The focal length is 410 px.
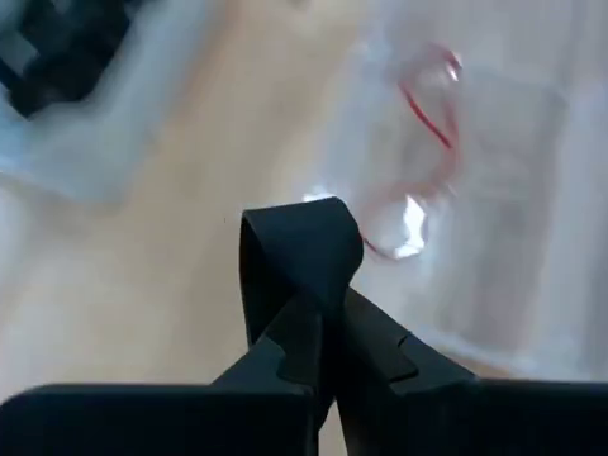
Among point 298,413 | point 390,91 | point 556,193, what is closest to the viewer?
point 298,413

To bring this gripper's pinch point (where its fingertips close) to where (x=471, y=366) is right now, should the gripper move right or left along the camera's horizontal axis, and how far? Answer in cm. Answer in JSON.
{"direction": "right", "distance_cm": 7.7}

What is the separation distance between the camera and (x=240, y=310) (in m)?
0.22

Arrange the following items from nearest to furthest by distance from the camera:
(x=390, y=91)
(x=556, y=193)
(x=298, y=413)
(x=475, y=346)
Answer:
(x=298, y=413), (x=475, y=346), (x=556, y=193), (x=390, y=91)

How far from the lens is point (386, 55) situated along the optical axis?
10.42 inches

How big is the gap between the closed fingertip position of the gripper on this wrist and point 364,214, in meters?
0.13

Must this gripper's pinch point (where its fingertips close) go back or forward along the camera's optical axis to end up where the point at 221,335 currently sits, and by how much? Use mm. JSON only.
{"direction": "forward", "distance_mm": 103}

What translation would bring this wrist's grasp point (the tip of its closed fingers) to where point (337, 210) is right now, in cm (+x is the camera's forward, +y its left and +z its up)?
(0.7, -0.3, 2.5)

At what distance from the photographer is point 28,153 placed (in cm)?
16.9

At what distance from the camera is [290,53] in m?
0.27

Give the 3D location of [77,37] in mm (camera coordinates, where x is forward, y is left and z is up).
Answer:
(231, 131, 110)

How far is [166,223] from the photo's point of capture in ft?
0.76

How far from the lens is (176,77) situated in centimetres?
25.4

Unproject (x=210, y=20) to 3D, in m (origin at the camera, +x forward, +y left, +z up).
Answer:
(0.276, 0.063, 0.140)

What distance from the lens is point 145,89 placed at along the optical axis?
0.22 metres

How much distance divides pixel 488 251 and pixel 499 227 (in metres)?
0.02

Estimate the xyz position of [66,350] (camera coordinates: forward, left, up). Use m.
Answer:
(0.211, 0.126, -0.065)

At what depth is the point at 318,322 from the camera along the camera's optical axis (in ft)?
0.26

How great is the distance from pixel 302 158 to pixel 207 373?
0.426ft

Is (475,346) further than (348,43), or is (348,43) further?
(348,43)

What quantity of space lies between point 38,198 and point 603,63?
0.35 meters

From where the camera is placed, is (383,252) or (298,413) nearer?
(298,413)

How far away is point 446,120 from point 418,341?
8.11 inches

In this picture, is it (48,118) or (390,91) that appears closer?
(48,118)

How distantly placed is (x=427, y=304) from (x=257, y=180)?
0.381ft

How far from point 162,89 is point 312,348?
217 millimetres

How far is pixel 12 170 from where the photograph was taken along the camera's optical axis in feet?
0.76
